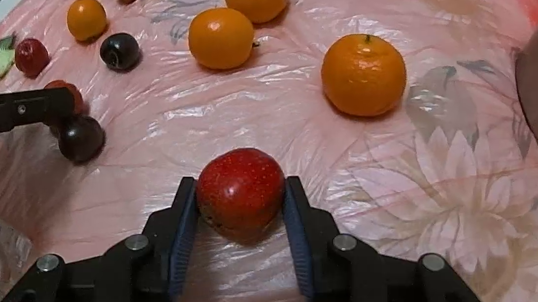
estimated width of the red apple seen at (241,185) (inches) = 1.2
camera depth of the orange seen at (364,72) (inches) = 5.2
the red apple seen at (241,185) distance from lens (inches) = 4.0
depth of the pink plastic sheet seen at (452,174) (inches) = 4.5
